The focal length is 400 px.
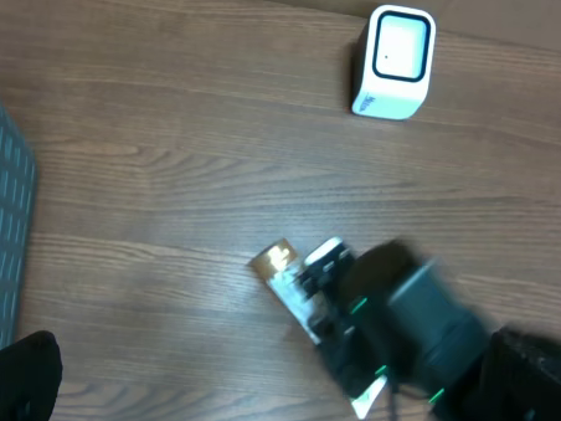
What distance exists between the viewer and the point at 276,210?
1.713 feet

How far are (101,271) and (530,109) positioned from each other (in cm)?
65.4

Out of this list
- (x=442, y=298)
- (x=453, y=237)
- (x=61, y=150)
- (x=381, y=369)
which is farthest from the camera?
(x=453, y=237)

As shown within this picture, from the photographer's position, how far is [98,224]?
48.0 centimetres

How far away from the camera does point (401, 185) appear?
56.0 centimetres

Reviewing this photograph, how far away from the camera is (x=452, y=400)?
25.6 centimetres

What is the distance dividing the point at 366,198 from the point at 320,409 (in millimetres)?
270

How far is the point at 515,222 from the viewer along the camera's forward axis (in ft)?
1.891

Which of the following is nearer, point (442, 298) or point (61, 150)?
point (442, 298)

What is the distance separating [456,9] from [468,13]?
0.022 metres

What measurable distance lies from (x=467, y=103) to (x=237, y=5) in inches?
14.51

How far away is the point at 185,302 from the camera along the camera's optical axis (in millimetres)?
478

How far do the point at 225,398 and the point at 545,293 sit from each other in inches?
17.66

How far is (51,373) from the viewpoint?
9.1 centimetres

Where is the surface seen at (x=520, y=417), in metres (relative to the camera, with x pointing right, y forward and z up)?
(0.045, 0.076, -0.039)

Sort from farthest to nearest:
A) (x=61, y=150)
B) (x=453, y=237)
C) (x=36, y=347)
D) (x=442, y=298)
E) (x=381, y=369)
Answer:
(x=453, y=237) > (x=61, y=150) > (x=381, y=369) > (x=442, y=298) > (x=36, y=347)

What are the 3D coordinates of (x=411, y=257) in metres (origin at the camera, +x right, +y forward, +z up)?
(0.088, 0.274, -0.032)

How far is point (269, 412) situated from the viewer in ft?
1.529

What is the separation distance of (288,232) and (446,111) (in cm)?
30.2

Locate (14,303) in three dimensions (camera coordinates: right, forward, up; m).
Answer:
(-0.287, 0.420, -0.100)

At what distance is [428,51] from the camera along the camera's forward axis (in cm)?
52.5

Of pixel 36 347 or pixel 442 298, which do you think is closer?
pixel 36 347

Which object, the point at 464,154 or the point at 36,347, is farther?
the point at 464,154
